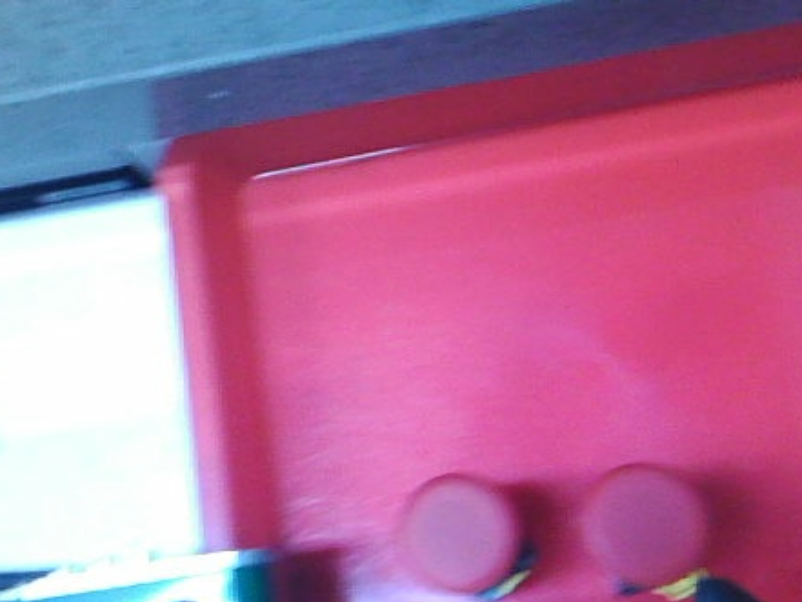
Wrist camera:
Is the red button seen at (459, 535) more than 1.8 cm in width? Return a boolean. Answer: true
